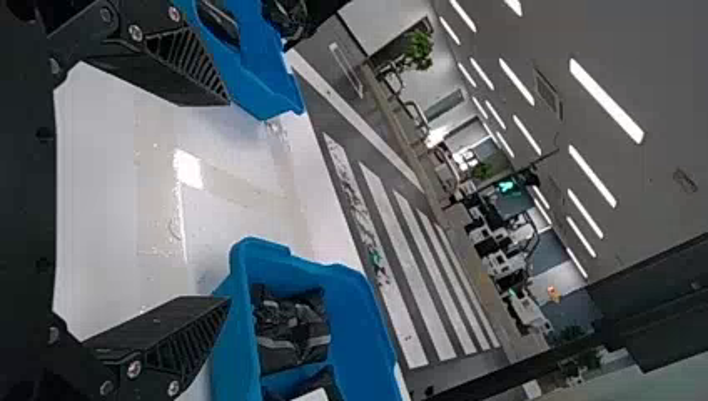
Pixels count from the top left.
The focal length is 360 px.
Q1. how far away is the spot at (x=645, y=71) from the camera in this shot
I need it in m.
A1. Looks like 3.19 m.

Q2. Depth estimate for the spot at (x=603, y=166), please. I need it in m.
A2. It's 5.25 m away.

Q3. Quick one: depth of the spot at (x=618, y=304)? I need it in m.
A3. Close to 1.37 m.

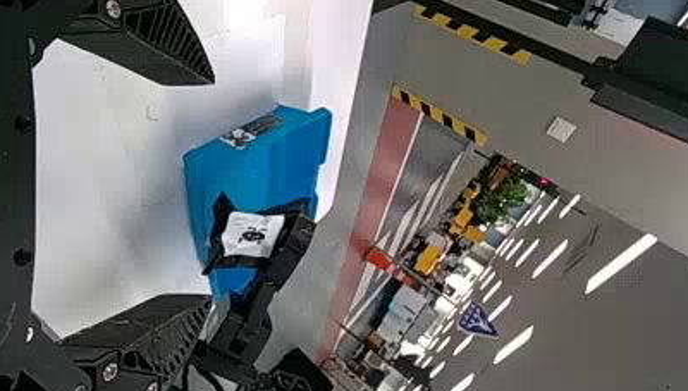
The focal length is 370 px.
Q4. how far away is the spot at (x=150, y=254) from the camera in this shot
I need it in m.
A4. Looks like 0.52 m.

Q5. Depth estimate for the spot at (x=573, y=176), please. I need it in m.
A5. It's 2.29 m away.

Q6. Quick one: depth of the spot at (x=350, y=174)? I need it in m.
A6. Close to 3.06 m.

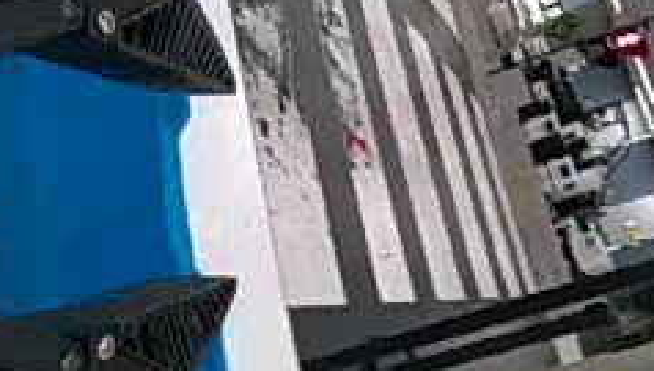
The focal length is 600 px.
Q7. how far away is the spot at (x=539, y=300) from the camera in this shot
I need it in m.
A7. Looks like 1.36 m.

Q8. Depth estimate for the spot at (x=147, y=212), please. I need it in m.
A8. It's 0.30 m away.

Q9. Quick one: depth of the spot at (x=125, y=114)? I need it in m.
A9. Close to 0.32 m.

